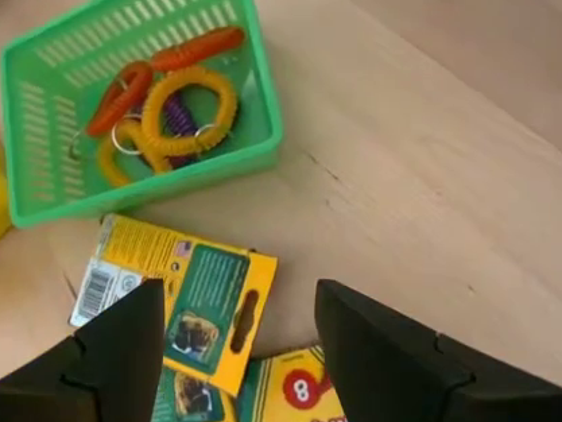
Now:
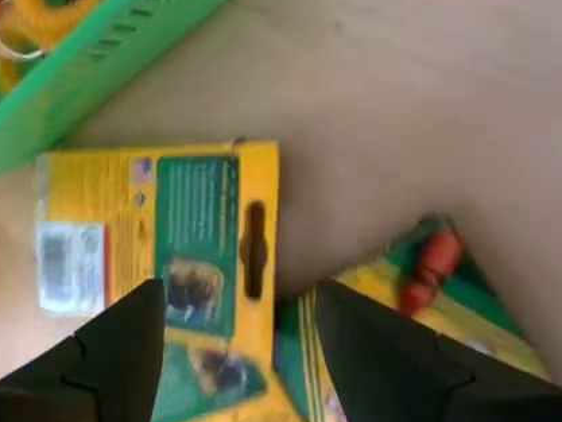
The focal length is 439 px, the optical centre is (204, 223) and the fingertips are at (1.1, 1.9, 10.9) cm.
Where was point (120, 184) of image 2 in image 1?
[164, 252]
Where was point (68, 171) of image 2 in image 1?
[127, 232]
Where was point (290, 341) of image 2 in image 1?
[249, 389]
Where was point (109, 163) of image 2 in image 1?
[160, 236]
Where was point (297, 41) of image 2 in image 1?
[301, 203]
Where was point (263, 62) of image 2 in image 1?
[279, 208]
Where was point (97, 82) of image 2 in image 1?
[177, 187]
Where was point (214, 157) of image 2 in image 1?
[234, 255]
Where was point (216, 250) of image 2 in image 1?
[218, 314]
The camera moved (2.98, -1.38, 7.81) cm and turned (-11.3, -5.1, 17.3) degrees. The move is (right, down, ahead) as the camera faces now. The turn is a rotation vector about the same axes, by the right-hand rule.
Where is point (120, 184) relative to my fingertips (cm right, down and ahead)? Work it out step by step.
Same point in image 1: (164, 252)
Lens distortion: small
Corrected for the turn = (164, 252) rotated by (11.3, 5.1, -17.3) degrees = (200, 171)
Disparity in x = 200 - 120 = 80 px
Pixels from centre = 200 - 204 = -4 px
Depth = (focal length · move right - pixels from centre · move ahead) / disparity = (439 · 2.98 - (-4) · 7.81) / 80 = (1308.22 - (-31.24)) / 80 = 1339.46 / 80 = 16.7 cm
Right of the camera = (x - centre x) · depth / focal length = (120 - 204) · 16.7 / 439 = -3.2 cm
Down from the camera = (y - centre y) · depth / focal length = (184 - 223) · 16.7 / 439 = -1.5 cm
Offset = (right, down, depth) - fingertips = (-3.2, -1.5, 16.7) - (1.1, 1.9, 10.9) = (-4.3, -3.4, 5.8) cm
Would the fingertips close on that exact spot? no
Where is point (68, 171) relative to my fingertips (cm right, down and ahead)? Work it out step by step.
Same point in image 1: (127, 232)
Lens distortion: small
Corrected for the turn = (127, 232) rotated by (11.3, 5.1, -17.3) degrees = (159, 163)
Disparity in x = 159 - 68 = 91 px
Pixels from centre = 159 - 204 = -45 px
Depth = (focal length · move right - pixels from centre · move ahead) / disparity = (439 · 2.98 - (-45) · 7.81) / 91 = (1308.22 - (-351.45)) / 91 = 1659.67 / 91 = 18.2 cm
Right of the camera = (x - centre x) · depth / focal length = (68 - 204) · 18.2 / 439 = -5.6 cm
Down from the camera = (y - centre y) · depth / focal length = (171 - 223) · 18.2 / 439 = -2.2 cm
Offset = (right, down, depth) - fingertips = (-5.6, -2.2, 18.2) - (1.1, 1.9, 10.9) = (-6.7, -4.1, 7.3) cm
Would the fingertips close on that exact spot? no
